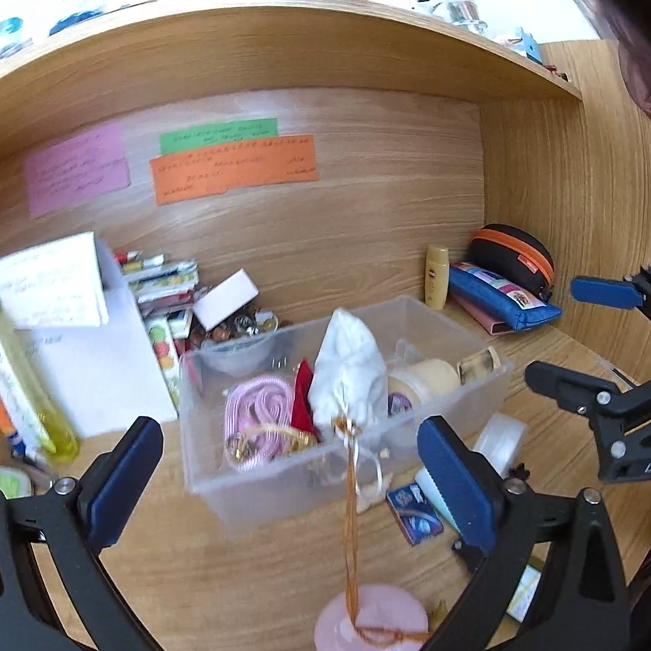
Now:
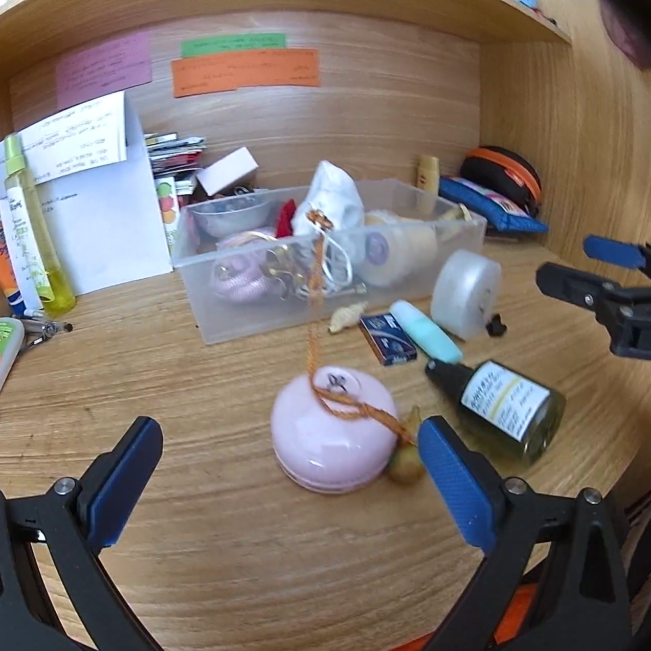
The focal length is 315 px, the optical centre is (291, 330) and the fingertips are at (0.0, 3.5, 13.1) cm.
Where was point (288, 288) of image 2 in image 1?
[312, 478]
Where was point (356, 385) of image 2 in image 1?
[391, 607]
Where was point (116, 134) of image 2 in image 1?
[92, 292]
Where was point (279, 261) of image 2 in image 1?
[303, 459]
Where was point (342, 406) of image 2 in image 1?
[379, 635]
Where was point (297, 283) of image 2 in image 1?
[321, 473]
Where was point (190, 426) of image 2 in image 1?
[231, 623]
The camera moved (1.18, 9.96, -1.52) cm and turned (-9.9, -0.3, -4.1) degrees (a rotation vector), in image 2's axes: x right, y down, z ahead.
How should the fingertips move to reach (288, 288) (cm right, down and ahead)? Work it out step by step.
In image 1: (312, 478)
Lens distortion: too large to triangulate
Depth ≈ 22.3 cm
Right of the camera = (x - centre x) * depth / focal length = (288 - 291) * 22.3 / 315 = -0.2 cm
Down from the camera = (y - centre y) * depth / focal length = (288 - 330) * 22.3 / 315 = -3.0 cm
Offset = (right, down, depth) - fingertips = (-0.2, -3.0, 22.3) - (0.0, 3.5, 13.1) = (-0.2, -6.5, 9.2) cm
Between the fingers? no
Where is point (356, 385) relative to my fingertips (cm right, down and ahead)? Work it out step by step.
In image 1: (391, 607)
Lens distortion: too large to triangulate
Depth ≈ 14.1 cm
Right of the camera = (x - centre x) * depth / focal length = (356 - 291) * 14.1 / 315 = 2.9 cm
Down from the camera = (y - centre y) * depth / focal length = (385 - 330) * 14.1 / 315 = 2.5 cm
Offset = (right, down, depth) - fingertips = (2.9, 2.5, 14.1) - (0.0, 3.5, 13.1) = (2.9, -1.0, 1.0) cm
Between the fingers? maybe
